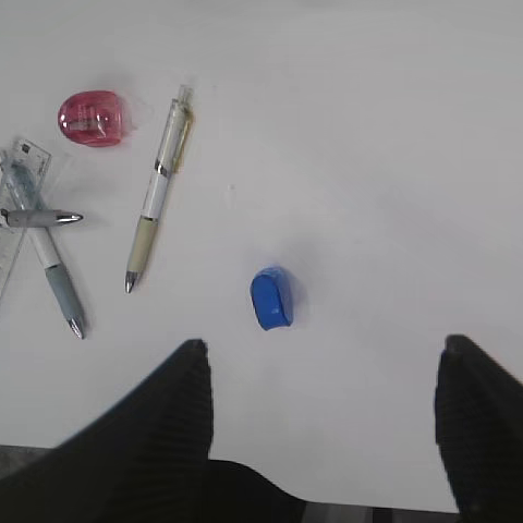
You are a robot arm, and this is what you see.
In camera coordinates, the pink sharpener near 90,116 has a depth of 367 mm.
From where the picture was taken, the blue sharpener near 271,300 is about 334 mm away.
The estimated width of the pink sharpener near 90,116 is 42 mm.
